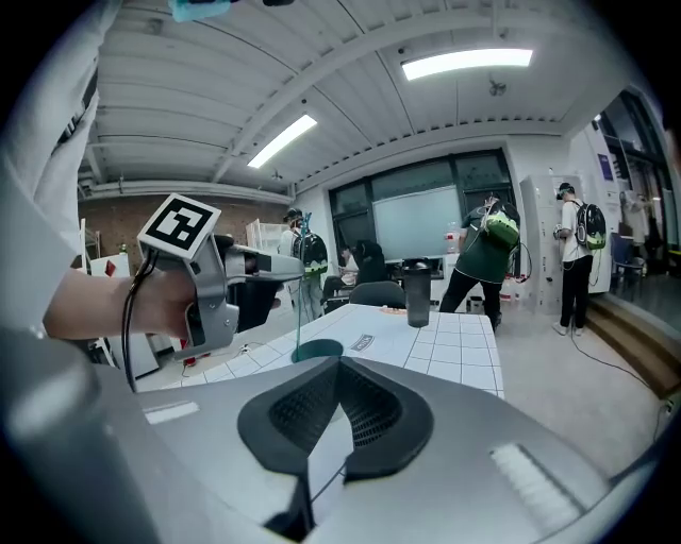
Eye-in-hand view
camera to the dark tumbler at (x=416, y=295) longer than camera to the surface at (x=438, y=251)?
Nope
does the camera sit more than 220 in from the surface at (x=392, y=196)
Nope
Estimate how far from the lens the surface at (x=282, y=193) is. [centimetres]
Roughly 370.3 cm
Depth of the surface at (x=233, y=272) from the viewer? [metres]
Roughly 0.153 m
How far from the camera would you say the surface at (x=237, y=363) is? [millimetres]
Roughly 375 mm
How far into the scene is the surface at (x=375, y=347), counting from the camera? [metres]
Roughly 0.402 m
